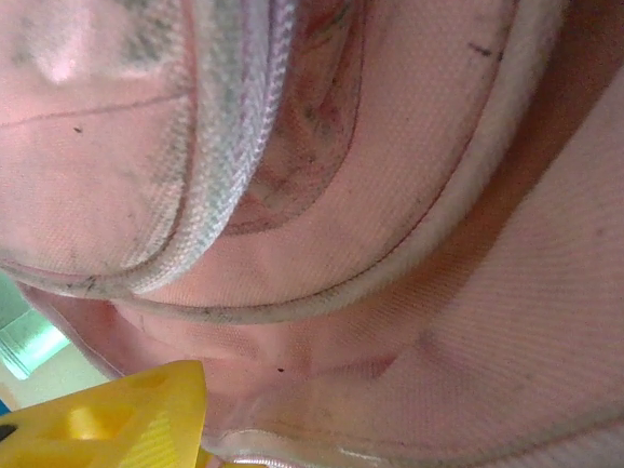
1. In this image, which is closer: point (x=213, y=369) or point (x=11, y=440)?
point (x=11, y=440)
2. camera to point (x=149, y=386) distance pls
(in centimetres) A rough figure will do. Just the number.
8
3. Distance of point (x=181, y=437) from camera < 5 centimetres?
No.
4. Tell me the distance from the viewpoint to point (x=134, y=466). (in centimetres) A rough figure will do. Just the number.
6
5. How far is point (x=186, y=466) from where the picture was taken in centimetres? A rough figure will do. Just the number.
8
